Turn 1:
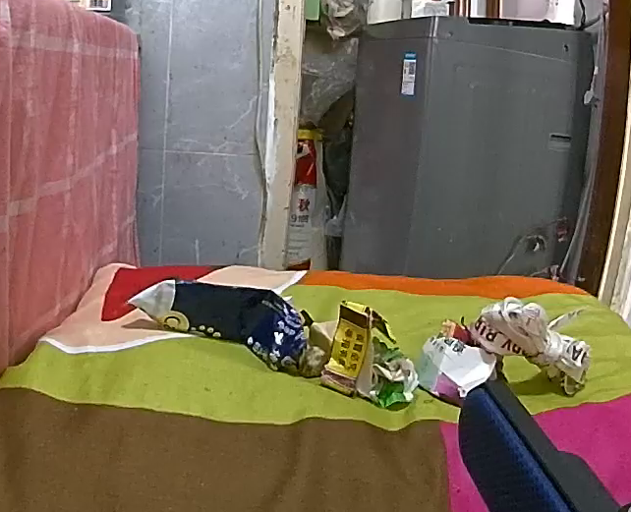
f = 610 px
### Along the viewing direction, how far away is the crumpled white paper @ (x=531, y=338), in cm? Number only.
37.3

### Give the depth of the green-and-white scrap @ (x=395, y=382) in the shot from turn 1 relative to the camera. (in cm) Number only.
36.8

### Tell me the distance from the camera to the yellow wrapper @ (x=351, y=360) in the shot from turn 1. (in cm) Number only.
36.9

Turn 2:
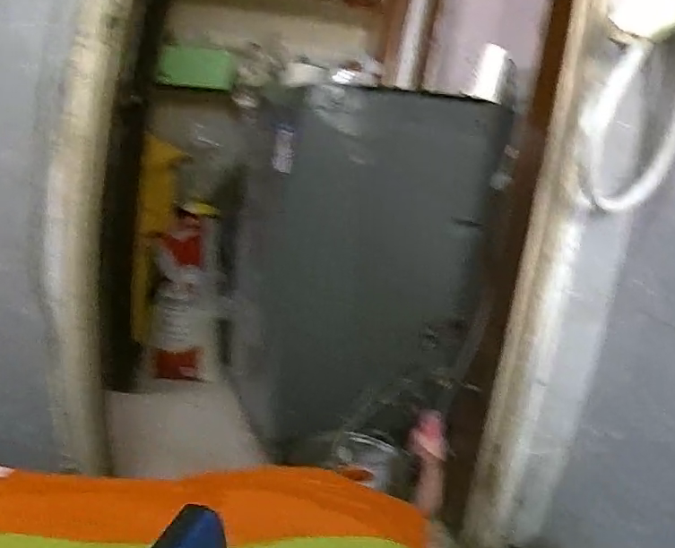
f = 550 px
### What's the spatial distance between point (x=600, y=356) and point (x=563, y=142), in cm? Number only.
37.5

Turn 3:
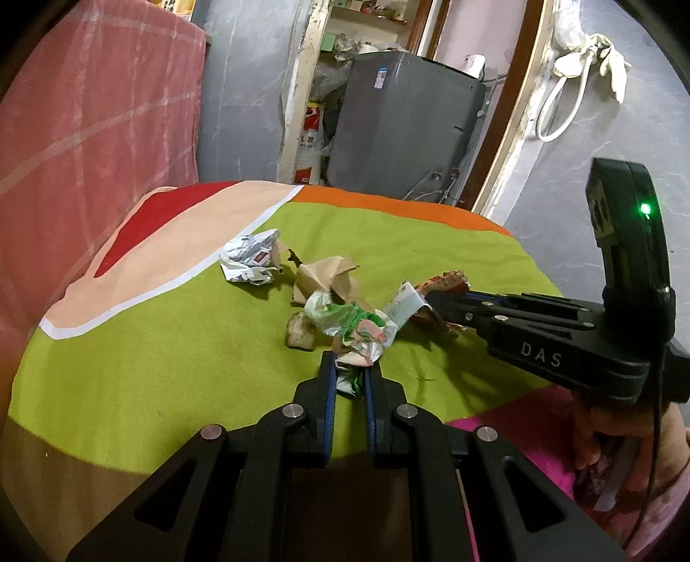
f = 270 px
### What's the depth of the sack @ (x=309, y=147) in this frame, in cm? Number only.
134.9

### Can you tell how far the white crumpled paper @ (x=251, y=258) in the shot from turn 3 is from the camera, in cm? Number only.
15.4

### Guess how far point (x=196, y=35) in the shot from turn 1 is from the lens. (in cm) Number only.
85.1

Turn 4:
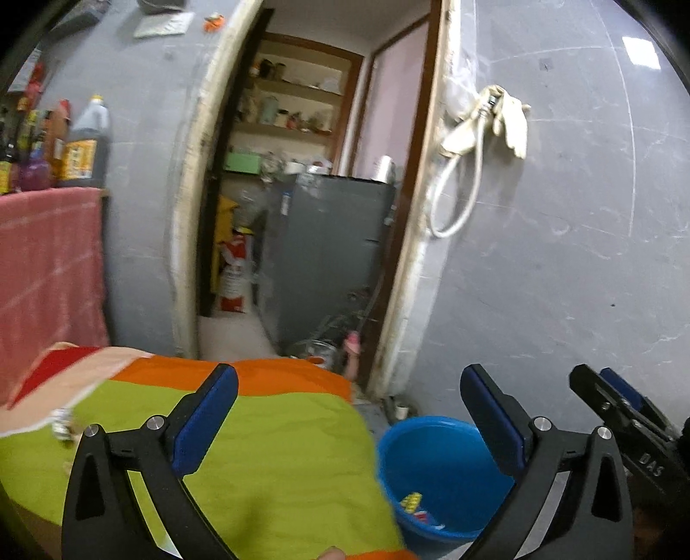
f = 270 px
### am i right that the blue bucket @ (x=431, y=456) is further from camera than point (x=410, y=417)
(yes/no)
no

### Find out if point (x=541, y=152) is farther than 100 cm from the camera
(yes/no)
no

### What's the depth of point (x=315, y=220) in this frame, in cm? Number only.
106.7

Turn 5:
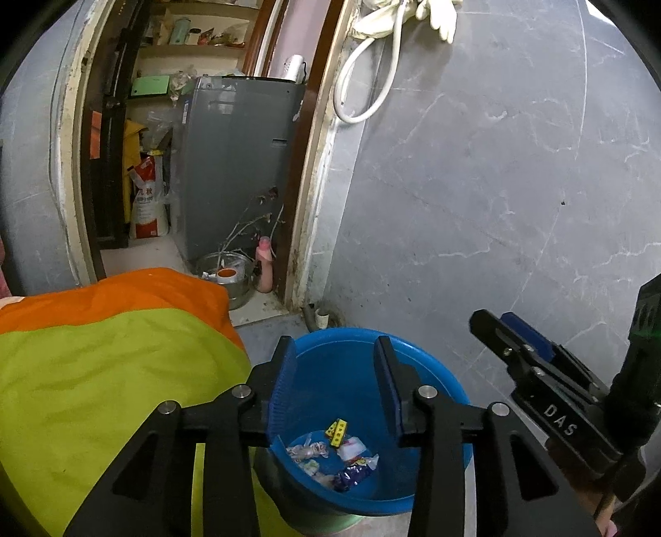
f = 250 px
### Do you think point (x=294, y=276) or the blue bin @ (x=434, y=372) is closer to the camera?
blue bin @ (x=434, y=372)

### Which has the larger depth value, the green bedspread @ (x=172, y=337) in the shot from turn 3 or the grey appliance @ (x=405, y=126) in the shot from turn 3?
grey appliance

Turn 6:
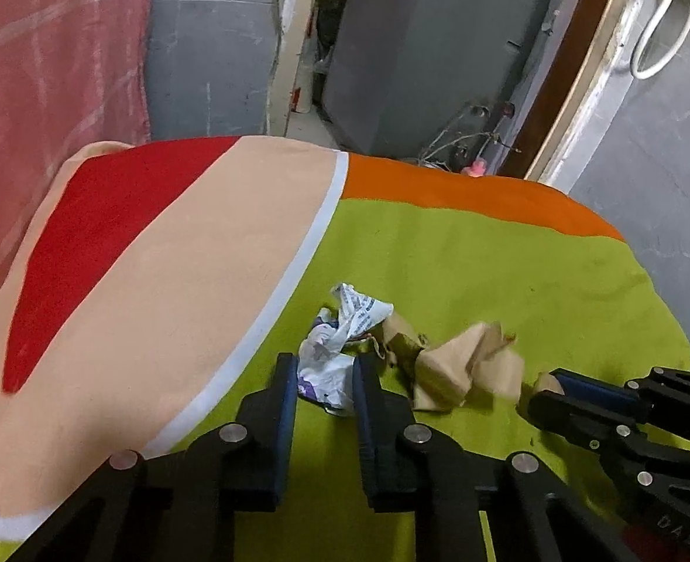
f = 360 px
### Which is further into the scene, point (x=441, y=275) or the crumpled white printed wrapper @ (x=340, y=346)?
point (x=441, y=275)

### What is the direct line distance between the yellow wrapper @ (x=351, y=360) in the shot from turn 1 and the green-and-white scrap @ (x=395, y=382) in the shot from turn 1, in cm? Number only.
3.2

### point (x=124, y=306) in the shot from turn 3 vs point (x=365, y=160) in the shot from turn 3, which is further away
point (x=365, y=160) in the shot from turn 3

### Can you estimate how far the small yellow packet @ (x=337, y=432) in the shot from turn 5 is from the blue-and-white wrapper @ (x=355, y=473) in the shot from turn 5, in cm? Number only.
9.8

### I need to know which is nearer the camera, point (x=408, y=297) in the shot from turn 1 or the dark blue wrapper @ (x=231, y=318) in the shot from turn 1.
dark blue wrapper @ (x=231, y=318) in the shot from turn 1

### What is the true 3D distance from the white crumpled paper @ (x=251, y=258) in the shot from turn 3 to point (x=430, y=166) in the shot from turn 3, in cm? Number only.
116.4

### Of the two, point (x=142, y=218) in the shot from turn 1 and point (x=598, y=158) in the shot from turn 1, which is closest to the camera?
point (x=142, y=218) in the shot from turn 1

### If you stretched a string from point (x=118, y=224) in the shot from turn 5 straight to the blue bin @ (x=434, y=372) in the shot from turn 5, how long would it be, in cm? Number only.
154.5

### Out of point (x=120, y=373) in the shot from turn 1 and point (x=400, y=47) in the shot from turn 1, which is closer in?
point (x=120, y=373) in the shot from turn 1

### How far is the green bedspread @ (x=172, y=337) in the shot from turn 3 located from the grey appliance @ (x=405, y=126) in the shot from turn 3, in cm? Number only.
112.0

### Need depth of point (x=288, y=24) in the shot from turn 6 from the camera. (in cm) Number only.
44.2

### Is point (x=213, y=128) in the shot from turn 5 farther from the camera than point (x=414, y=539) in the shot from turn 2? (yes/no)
yes

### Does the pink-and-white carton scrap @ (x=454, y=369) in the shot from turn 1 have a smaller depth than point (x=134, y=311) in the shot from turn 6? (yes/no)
no

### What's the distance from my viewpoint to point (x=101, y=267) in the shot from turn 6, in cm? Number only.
12.1

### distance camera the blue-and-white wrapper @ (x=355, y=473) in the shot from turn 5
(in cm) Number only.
38.1

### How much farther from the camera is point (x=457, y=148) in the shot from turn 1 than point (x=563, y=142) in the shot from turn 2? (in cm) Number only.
55.6

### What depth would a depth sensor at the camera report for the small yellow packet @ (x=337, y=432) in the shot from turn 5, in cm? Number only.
42.5

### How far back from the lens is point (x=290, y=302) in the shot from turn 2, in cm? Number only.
111.6

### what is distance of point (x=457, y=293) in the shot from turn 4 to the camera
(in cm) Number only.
83.6

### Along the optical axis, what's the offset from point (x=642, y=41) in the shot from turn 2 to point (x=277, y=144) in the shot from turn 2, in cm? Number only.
55.3

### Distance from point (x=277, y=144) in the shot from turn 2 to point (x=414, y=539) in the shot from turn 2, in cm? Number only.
98.1

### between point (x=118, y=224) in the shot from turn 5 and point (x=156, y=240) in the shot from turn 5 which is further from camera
point (x=156, y=240) in the shot from turn 5

